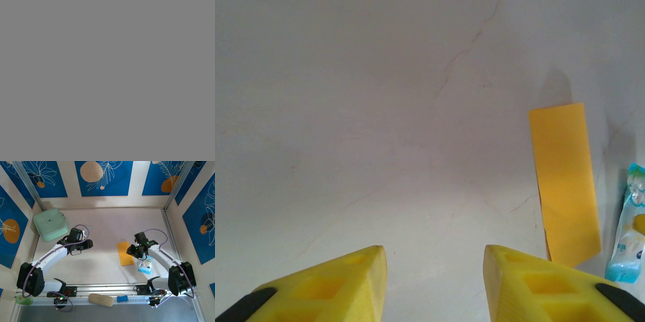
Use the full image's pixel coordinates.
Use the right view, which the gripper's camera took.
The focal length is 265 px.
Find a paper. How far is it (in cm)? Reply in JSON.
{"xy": [564, 182], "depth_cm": 32.2}
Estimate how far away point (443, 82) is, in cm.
23.4
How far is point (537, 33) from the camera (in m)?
0.298
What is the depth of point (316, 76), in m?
0.182
